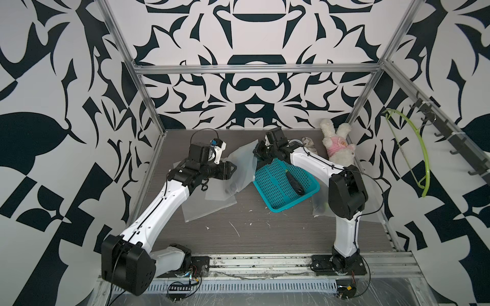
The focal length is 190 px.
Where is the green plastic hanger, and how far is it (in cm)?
(425, 183), 67.9 cm
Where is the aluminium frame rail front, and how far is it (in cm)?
(402, 268), 76.4 cm
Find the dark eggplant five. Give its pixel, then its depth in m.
(298, 187), 0.931 m
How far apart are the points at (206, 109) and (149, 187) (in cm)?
52.9
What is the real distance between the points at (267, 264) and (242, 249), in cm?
11.6
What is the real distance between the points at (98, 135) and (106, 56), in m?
0.324
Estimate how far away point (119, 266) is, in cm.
41.9
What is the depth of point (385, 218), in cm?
93.0
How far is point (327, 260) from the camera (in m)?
0.759
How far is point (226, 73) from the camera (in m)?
0.980
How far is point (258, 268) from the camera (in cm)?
75.7
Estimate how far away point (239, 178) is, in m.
0.908
